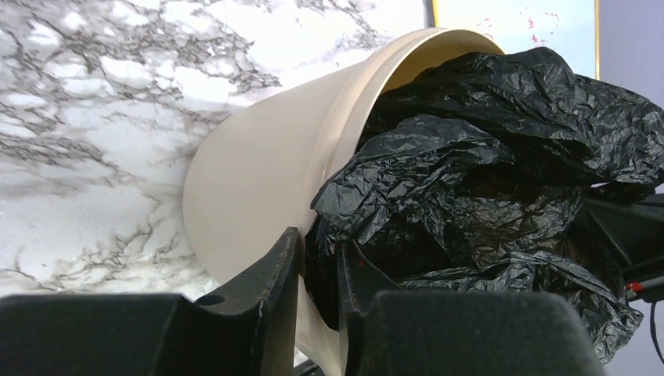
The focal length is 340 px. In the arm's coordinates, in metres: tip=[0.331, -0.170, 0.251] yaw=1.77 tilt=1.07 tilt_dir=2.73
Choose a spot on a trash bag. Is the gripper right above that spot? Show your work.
Trash bag: pixel (492, 140)
Where the gripper would land: (140, 199)
Error right in the picture ≈ 0.083 m
Error up in the picture ≈ 0.043 m
Picture right, in the arm's axes = (cos(yaw), sin(yaw)) = (cos(1.77), sin(1.77)) = (-0.198, 0.980)
Picture up, in the arm's axes = (-sin(yaw), cos(yaw)) = (-0.980, -0.198)
Move = error right × picture right + error up × picture up = 0.083 × (-0.198, 0.980) + 0.043 × (-0.980, -0.198) = (-0.059, 0.073) m
Goal = tip + move = (0.331, -0.170) + (-0.059, 0.073) = (0.272, -0.097) m
Distance to move = √((-0.059)² + 0.073²) = 0.094 m
Lined up (within 0.02 m)? 0.094 ≥ 0.02, so no
